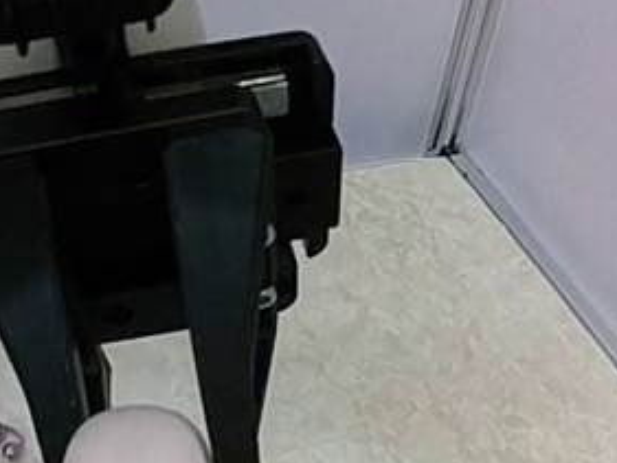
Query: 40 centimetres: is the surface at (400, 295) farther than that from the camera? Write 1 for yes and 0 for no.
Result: 1
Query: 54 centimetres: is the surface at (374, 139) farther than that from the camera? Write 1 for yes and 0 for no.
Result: 1
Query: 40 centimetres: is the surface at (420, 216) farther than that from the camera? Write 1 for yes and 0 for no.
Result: 1
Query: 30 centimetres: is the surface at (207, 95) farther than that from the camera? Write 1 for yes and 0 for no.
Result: 0
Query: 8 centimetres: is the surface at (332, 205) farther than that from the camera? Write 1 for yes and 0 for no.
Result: 1
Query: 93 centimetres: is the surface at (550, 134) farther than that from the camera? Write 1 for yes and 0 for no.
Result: 0
